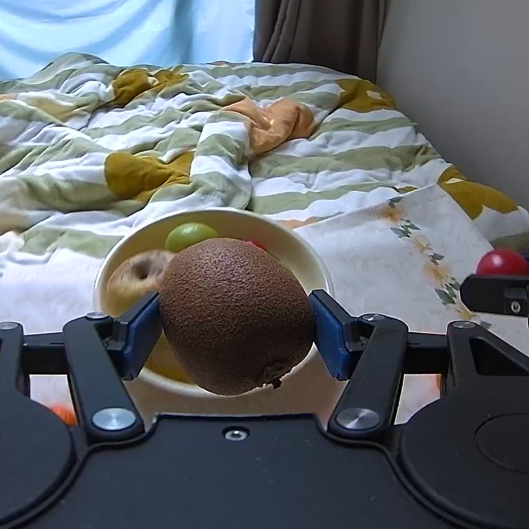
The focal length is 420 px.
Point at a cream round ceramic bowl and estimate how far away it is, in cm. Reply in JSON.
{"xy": [308, 387], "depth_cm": 29.6}
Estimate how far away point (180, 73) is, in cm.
115.6
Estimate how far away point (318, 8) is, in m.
1.317
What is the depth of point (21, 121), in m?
0.842
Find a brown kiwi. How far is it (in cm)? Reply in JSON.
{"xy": [237, 315], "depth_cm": 11.9}
